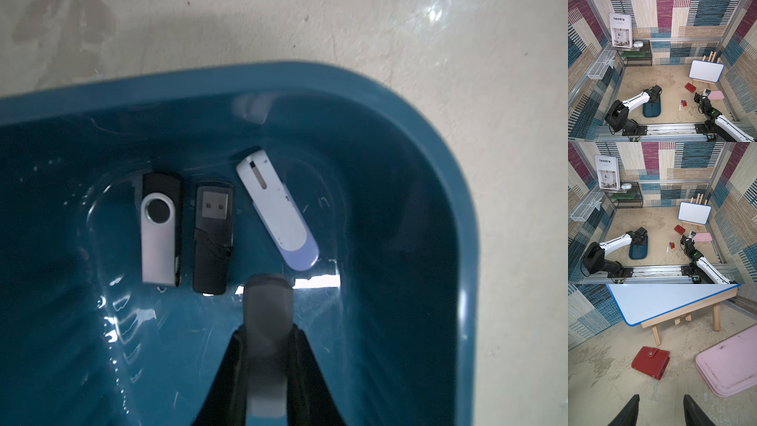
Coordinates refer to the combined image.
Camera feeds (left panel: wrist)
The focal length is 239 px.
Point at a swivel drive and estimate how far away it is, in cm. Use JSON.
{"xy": [161, 235], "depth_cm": 11.3}
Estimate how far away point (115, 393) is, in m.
0.14
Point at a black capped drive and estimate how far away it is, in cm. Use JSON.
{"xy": [213, 239], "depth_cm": 11.3}
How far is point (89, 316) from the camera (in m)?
0.12
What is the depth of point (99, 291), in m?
0.12
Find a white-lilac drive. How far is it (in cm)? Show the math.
Location: (277, 212)
Edges: (248, 156), (309, 268)
Size in the image = √((309 − 248)² + (268 − 156)²) = 128 px
Real size ≈ 5.8 cm
Depth = focal length × real size ÷ size in the image = 239 × 5.8 ÷ 128 = 10.8 cm
